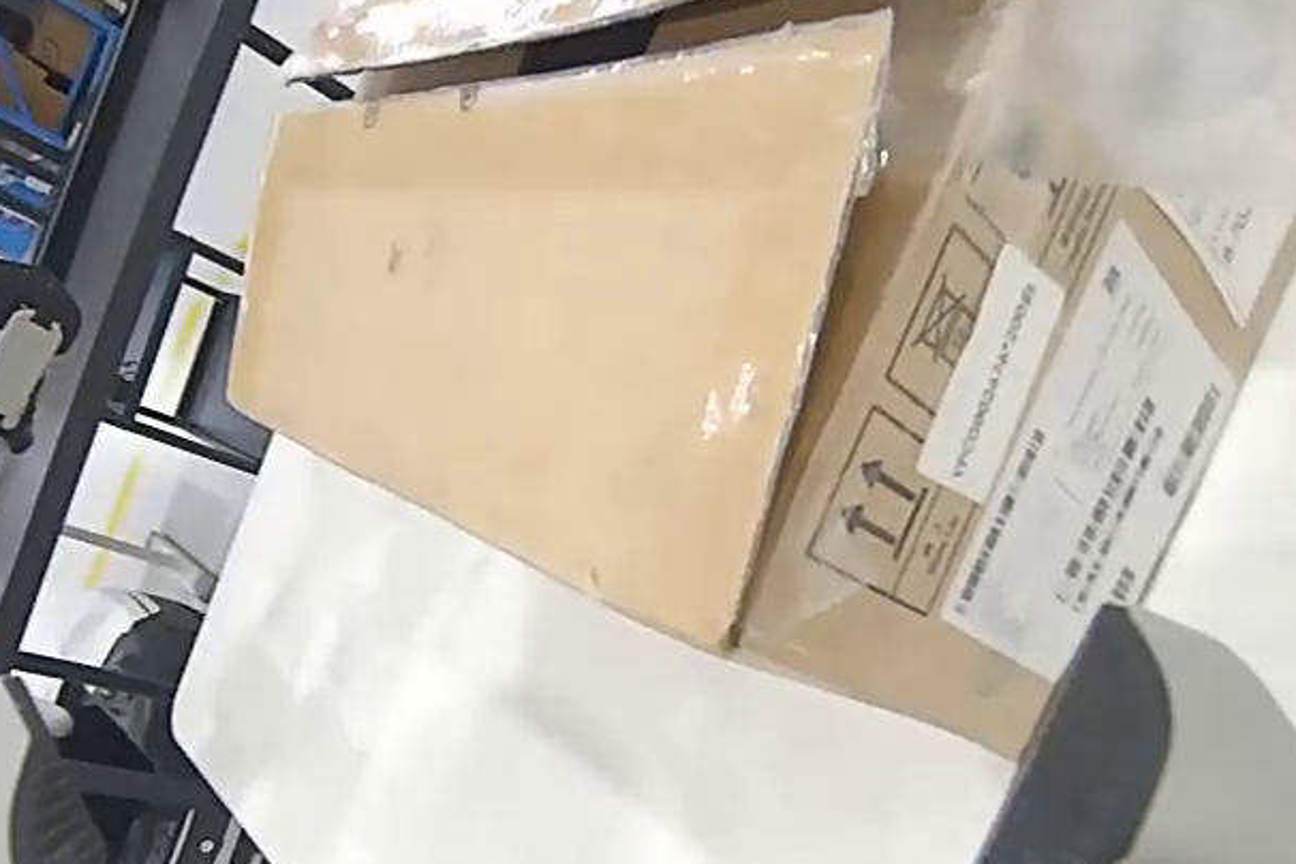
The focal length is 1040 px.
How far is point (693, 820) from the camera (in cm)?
41.0
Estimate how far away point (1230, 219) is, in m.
0.259
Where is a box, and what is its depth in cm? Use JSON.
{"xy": [674, 268], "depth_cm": 22.2}
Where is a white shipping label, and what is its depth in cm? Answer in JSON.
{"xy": [1121, 426], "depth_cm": 26.1}
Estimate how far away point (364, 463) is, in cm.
32.8
